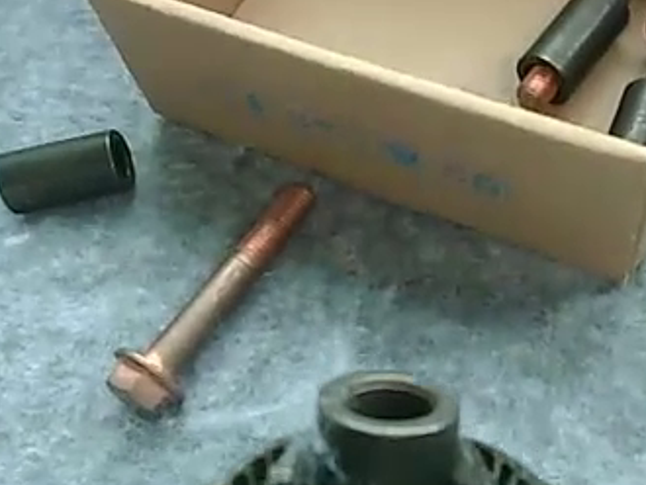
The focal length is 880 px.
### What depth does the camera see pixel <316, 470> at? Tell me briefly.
The distance between the lens and pixel <316, 470> is 114 millimetres.

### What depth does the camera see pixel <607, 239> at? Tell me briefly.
The distance between the lens and pixel <607, 239> is 207 millimetres.

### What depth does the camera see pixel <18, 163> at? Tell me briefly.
The distance between the lens and pixel <18, 163> is 262 millimetres.

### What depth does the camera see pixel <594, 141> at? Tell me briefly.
The distance between the lens and pixel <594, 141> is 184 millimetres.

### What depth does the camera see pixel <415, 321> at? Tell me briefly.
The distance between the lens and pixel <415, 321> is 227 millimetres.

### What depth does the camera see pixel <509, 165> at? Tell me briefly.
The distance between the lens and pixel <509, 165> is 203 millimetres.

